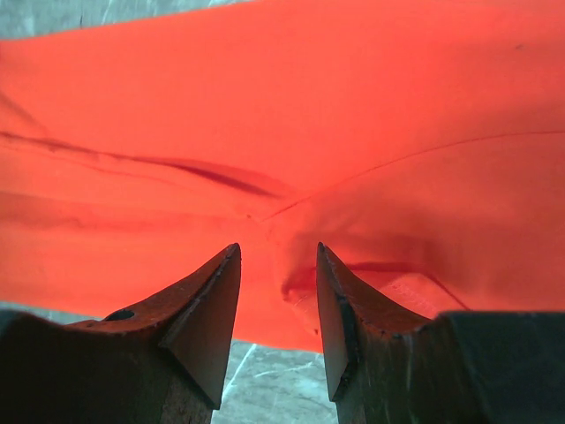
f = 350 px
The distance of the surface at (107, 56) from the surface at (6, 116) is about 4 inches.
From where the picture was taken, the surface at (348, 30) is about 7 inches away.
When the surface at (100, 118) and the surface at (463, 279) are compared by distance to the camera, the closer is the surface at (463, 279).
